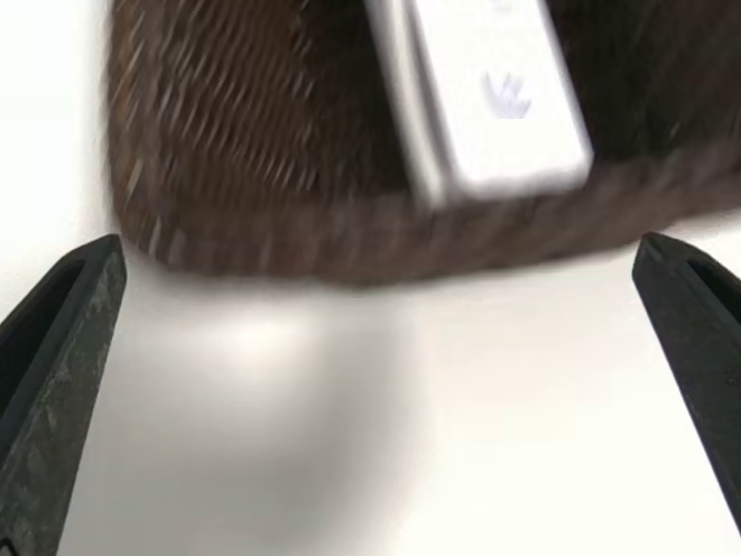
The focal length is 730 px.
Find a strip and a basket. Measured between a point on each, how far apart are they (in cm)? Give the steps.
Strip: pixel (475, 58), depth ≈ 23.5 cm
Basket: pixel (234, 93), depth ≈ 25.9 cm
Difference in the image plane ≈ 8.1 cm
Depth difference = 25.9 - 23.5 = 2.4 cm
Straight-line distance = √(difference in the image plane² + depth difference²) = √(8.1² + 2.4²) = 8.4 cm
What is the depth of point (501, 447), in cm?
25.8
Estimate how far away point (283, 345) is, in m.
0.288
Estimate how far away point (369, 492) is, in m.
0.264
